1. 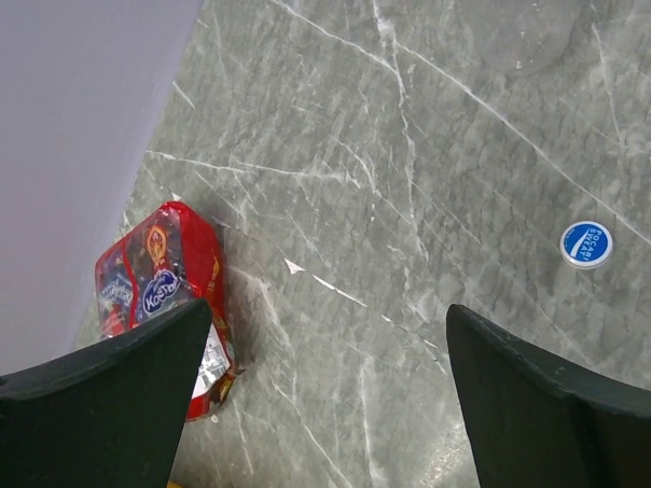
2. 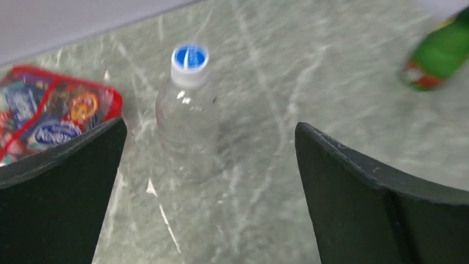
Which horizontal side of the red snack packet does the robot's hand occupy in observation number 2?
right
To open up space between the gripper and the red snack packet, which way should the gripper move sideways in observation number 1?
right
